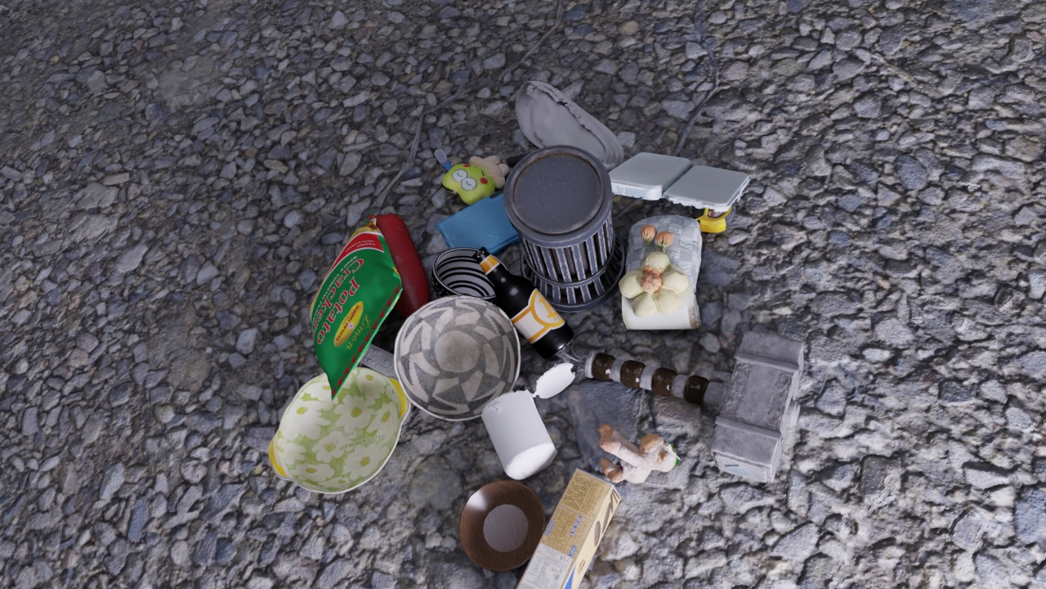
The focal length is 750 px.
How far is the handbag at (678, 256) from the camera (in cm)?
105.9
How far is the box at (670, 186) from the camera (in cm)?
110.7
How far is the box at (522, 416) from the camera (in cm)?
101.5
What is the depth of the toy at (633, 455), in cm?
96.5
